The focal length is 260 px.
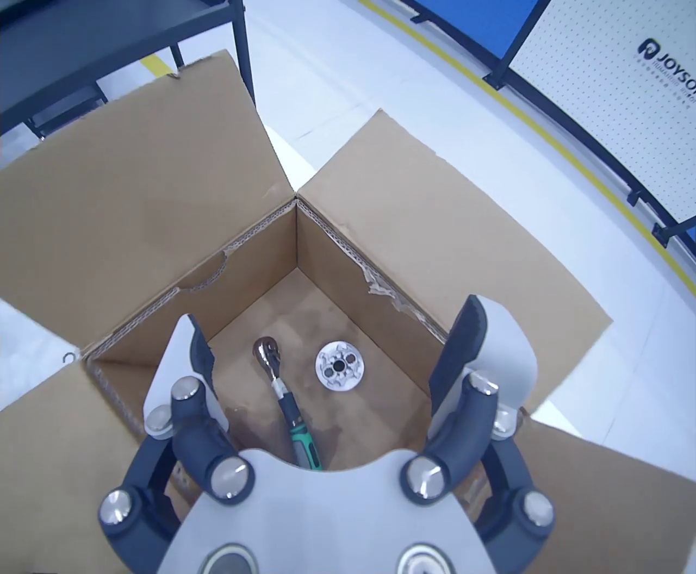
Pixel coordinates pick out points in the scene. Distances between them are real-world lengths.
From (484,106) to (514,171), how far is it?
1.750ft

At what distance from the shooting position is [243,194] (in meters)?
0.224

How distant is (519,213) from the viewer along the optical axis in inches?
53.15

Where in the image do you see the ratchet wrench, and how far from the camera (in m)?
(283, 399), 0.321 m

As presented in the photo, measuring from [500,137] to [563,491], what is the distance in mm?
1908

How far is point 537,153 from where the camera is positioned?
152.0 cm

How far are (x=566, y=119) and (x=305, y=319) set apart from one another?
2251 millimetres

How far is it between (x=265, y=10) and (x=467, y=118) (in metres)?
1.578

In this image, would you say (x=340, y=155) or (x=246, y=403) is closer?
(x=340, y=155)

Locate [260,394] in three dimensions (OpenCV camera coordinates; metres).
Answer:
(-0.104, 0.137, 0.342)

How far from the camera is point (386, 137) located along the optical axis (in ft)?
0.835

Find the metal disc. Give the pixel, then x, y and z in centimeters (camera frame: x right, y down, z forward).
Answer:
[338,366], at (-0.4, 9.3, 31.5)

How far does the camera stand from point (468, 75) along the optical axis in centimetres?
168.4

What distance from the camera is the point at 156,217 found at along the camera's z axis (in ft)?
0.623

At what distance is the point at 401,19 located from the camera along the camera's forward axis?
5.955ft

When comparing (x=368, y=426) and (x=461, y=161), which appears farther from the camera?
(x=461, y=161)

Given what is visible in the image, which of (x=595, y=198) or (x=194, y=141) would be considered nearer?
(x=194, y=141)

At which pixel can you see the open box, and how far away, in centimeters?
(446, 234), 24.0 centimeters

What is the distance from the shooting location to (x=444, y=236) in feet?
0.786

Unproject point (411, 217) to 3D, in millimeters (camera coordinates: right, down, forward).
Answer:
(66, -67, 244)
